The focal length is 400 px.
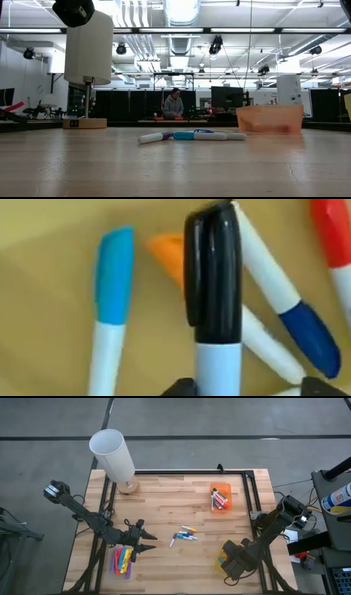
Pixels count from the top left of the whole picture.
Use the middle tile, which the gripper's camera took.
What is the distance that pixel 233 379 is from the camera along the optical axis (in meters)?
0.10

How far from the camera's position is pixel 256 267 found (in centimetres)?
16.0

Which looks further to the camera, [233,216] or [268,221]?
[268,221]

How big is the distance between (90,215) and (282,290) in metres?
0.08

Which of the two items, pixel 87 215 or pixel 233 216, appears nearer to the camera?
pixel 233 216

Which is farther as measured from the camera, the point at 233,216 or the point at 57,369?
the point at 57,369

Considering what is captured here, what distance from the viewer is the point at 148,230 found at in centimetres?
17.0

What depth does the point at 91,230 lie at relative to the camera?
0.560 ft

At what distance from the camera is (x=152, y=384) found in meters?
0.18

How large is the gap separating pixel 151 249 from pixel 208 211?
0.218 ft

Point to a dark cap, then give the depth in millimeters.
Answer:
(217, 285), 98 millimeters

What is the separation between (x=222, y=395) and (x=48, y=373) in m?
0.11

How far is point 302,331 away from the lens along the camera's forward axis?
16.5 cm

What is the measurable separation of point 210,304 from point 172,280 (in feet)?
0.25

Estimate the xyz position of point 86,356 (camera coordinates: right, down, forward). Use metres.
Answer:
(-0.039, 0.026, 0.180)

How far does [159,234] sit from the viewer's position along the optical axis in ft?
0.56

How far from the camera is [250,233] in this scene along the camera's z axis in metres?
0.16

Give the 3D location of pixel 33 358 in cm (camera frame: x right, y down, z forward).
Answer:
(-6.2, 2.7, 18.1)
